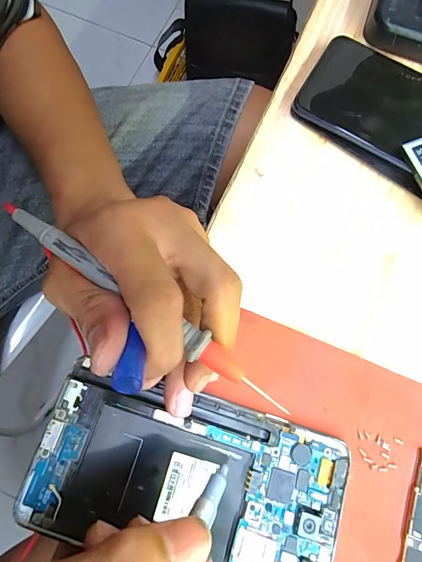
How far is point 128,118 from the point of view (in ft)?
1.090

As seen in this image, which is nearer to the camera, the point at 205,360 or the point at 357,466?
the point at 205,360

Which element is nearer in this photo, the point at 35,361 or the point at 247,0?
the point at 247,0

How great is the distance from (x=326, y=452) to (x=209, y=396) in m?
0.064

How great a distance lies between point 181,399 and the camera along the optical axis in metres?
0.186

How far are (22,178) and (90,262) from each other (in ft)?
0.844

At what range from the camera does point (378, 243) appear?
230 millimetres

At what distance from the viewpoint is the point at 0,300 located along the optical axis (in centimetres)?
41.1

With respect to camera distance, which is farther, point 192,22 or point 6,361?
point 192,22

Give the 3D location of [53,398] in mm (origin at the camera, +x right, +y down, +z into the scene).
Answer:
(-359, 256, 892)

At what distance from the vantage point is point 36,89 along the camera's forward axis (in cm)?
25.1

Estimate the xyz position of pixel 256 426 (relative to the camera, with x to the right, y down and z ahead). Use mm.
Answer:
(24, 71, 194)

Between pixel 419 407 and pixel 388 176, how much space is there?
13.9cm

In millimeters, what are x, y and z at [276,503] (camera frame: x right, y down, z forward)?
(32, 103, 188)

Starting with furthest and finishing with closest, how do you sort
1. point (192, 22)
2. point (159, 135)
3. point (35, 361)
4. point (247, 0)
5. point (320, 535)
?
point (35, 361) > point (192, 22) > point (247, 0) > point (159, 135) > point (320, 535)

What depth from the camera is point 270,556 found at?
185 millimetres

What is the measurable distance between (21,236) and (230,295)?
32.1cm

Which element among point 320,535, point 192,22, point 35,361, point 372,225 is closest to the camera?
point 320,535

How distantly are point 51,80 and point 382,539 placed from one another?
0.349 m

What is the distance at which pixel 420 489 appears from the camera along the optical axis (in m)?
0.193

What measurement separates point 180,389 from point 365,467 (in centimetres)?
10.4

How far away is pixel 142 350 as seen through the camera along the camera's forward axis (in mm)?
140

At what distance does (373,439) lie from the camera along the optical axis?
19.8 cm
